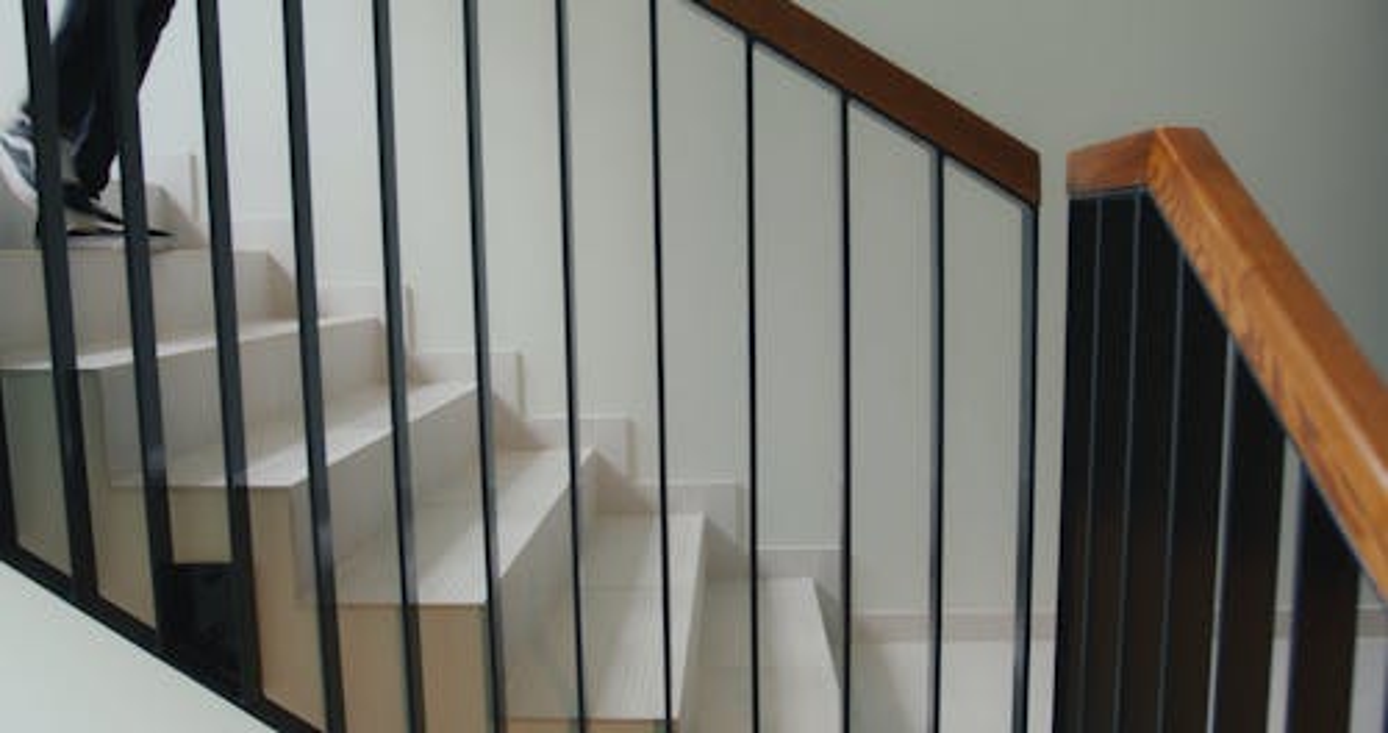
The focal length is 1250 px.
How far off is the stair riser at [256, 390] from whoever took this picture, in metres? The range from the camera to the stair riser at [256, 390] is 2.926 m.
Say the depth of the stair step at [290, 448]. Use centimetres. The depth of the stair step at [290, 448] is 261.3 cm.
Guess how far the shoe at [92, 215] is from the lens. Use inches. The range from the camera to the shoe at [92, 215] is 113.9 in.
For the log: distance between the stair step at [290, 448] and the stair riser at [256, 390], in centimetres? Between the stair step at [290, 448] and the stair riser at [256, 390], the distance is 38.0 cm.
